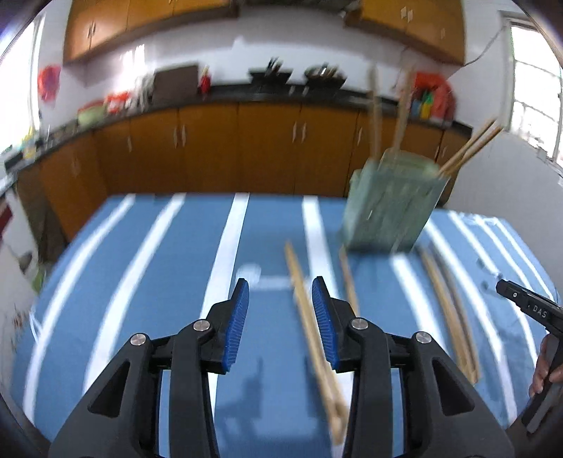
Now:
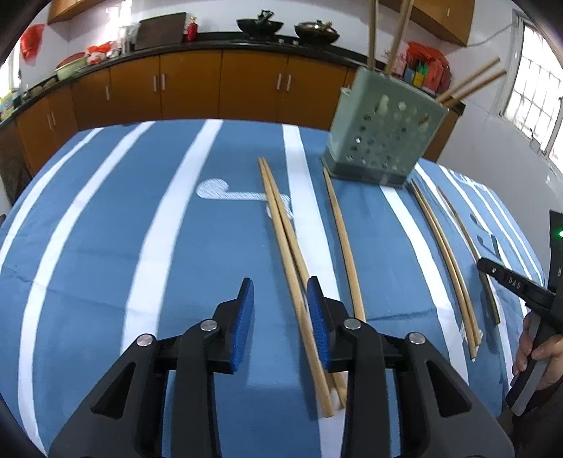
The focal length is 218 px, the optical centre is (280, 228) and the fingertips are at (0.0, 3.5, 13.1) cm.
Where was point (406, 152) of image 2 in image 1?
[413, 222]
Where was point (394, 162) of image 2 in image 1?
[402, 232]
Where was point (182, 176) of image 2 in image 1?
[220, 261]
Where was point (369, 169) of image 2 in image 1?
[380, 241]
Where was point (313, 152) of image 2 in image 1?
[331, 229]
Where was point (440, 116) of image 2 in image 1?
[442, 186]
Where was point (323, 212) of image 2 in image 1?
[340, 293]
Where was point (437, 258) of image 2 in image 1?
[438, 316]
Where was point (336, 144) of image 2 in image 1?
[351, 222]
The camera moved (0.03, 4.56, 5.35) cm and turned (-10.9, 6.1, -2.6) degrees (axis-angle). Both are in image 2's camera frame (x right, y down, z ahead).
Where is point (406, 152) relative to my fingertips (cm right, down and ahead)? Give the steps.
In image 1: (413, 222)
Lens distortion: too large to triangulate
Depth ≈ 23.6 cm
Right of the camera ≈ 16.3 cm
Down from the camera ≈ -9.9 cm
From the fingertips = (right, down, depth) − fingertips = (16.3, -9.9, 23.6) − (0.0, 3.5, 13.1) = (16.3, -13.4, 10.5) cm
Between the fingers? no
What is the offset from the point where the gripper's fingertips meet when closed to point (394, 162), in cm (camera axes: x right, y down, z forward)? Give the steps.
In image 1: (402, 232)
Lens distortion: too large to triangulate
Depth ≈ 24.9 cm
Right of the camera ≈ 14.9 cm
Down from the camera ≈ -8.7 cm
From the fingertips = (right, down, depth) − fingertips = (14.9, -8.7, 24.9) − (0.0, 3.5, 13.1) = (14.9, -12.2, 11.8) cm
Between the fingers? no
